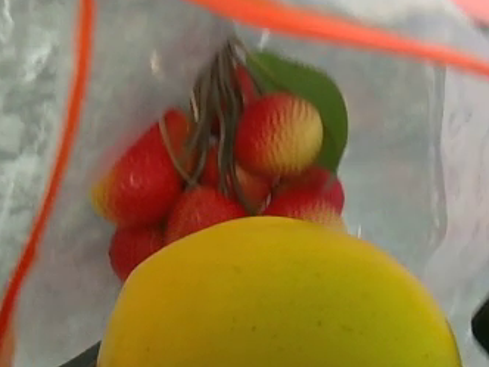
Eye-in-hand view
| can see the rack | no |
| the yellow lemon seen at (283, 366) lateral offset from the gripper axis | 0.4 centimetres right |
